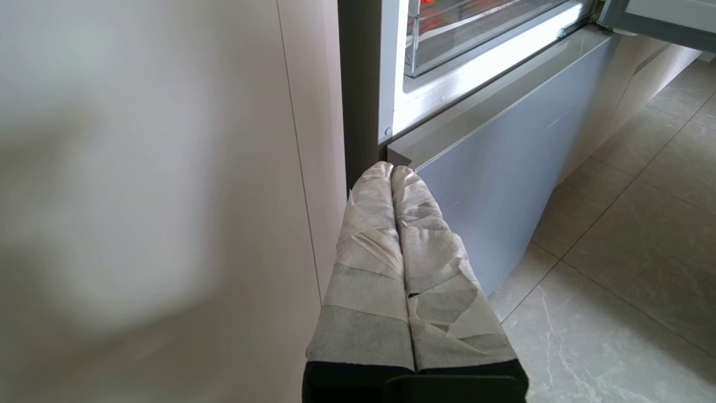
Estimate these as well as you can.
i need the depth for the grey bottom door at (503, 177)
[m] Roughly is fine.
approximately 0.72m
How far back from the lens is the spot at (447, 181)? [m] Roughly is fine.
approximately 0.56m
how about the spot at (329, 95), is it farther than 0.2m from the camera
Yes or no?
yes
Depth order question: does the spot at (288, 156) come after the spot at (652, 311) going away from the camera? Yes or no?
no
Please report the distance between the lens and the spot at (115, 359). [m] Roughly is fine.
approximately 0.42m
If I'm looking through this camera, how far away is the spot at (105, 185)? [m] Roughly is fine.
approximately 0.32m
